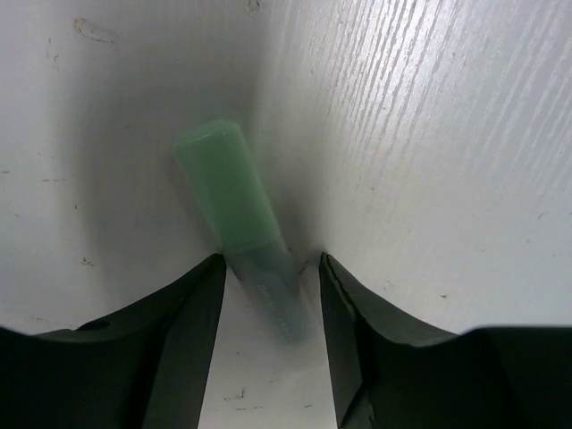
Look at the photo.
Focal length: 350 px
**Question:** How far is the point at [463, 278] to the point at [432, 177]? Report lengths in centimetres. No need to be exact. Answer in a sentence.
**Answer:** The point at [463, 278] and the point at [432, 177] are 5 centimetres apart.

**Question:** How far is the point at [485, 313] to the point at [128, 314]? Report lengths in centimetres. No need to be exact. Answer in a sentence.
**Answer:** The point at [485, 313] and the point at [128, 314] are 15 centimetres apart.

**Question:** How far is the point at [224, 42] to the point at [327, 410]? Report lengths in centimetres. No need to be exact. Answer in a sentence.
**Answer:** The point at [224, 42] and the point at [327, 410] are 19 centimetres apart.

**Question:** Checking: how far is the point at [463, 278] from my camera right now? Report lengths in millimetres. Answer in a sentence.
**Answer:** The distance between the lens and the point at [463, 278] is 152 millimetres.

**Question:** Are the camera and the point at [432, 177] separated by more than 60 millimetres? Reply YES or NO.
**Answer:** YES

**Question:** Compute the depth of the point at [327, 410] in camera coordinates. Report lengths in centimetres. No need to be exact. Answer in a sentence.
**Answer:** The camera is separated from the point at [327, 410] by 20 centimetres.

